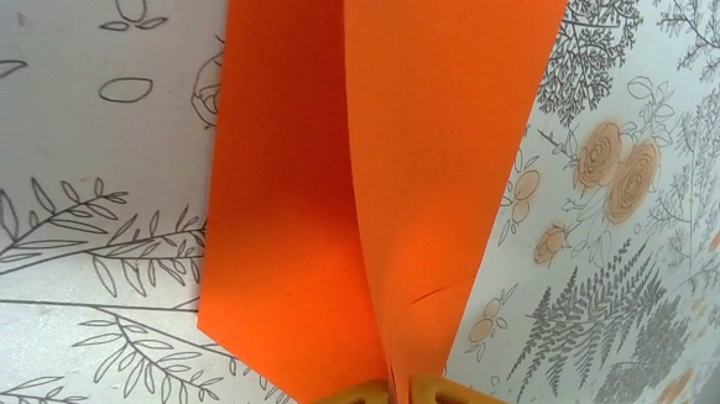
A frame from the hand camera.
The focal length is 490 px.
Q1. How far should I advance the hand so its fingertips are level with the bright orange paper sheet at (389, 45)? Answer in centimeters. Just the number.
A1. 4.0

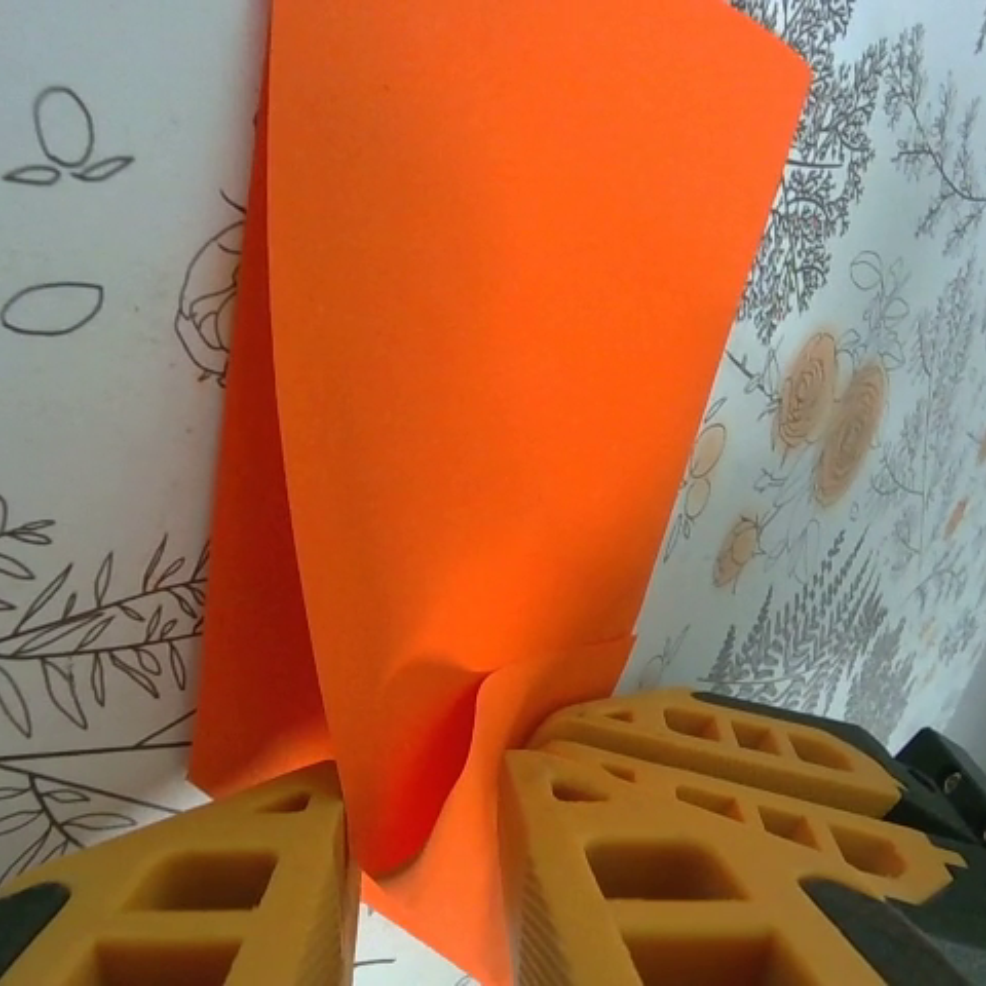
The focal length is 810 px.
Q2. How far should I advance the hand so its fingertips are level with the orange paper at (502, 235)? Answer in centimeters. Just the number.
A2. 3.2

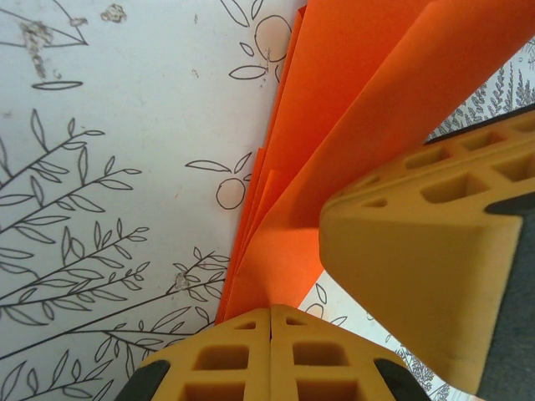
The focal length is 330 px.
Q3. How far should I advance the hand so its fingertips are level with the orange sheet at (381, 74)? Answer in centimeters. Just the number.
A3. 1.2

